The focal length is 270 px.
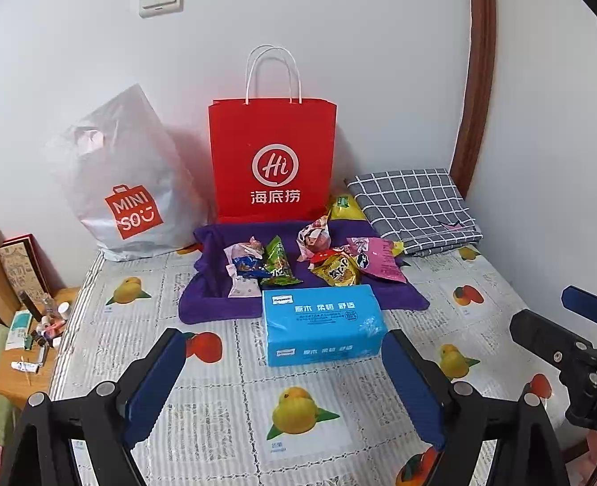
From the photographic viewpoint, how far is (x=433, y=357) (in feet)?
1.12

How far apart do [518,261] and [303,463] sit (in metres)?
0.71

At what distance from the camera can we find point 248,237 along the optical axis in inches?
21.00

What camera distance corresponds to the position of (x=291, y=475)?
20.8 cm

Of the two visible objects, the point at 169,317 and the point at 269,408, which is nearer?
the point at 269,408

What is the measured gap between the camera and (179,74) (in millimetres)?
430

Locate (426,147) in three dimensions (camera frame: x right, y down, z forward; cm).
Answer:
(35.8, -26.8, 67.3)

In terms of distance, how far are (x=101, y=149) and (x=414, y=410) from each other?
0.46 metres

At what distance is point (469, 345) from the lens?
355 mm

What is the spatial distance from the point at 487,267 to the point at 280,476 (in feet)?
1.96

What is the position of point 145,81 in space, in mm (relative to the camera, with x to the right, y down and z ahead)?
(-298, -329, 413)

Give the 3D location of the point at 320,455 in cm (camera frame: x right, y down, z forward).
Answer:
(2.7, 22.6, 22.9)

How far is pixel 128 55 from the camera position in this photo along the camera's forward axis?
1.209 ft

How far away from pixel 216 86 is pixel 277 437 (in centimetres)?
59.1

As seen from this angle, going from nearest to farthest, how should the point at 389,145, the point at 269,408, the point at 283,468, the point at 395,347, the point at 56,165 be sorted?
1. the point at 395,347
2. the point at 283,468
3. the point at 269,408
4. the point at 56,165
5. the point at 389,145

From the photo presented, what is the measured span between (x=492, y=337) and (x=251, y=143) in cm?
53.8

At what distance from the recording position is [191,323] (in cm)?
36.4

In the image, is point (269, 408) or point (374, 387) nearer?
point (269, 408)

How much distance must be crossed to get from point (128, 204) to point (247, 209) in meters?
0.23

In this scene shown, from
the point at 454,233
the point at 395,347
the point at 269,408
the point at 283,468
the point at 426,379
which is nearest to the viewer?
the point at 426,379

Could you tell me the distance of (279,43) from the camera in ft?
1.46

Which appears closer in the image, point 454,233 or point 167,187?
point 167,187

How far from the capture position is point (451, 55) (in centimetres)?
52.0
